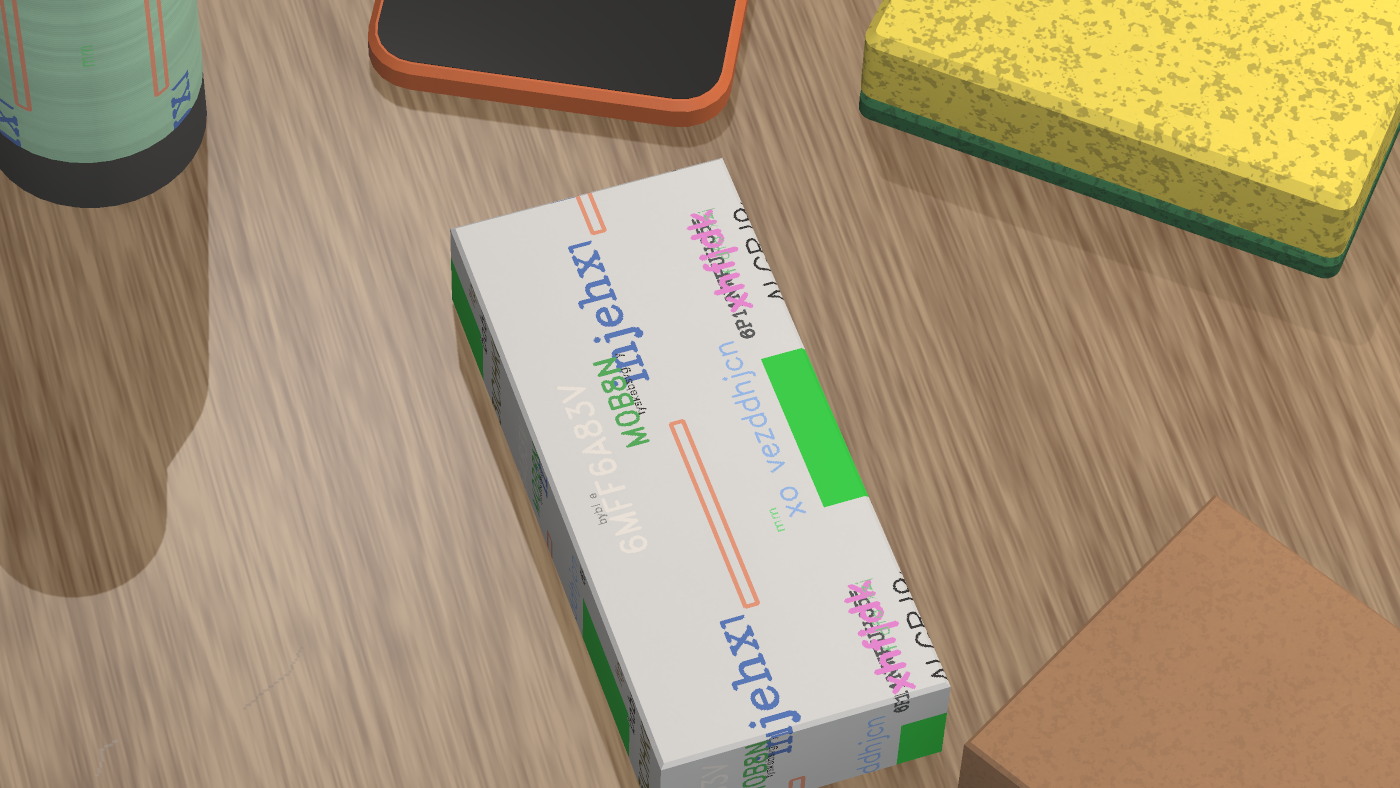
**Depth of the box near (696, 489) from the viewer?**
around 88.7 cm

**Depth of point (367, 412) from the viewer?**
around 92.5 cm

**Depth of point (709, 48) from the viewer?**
around 96.6 cm

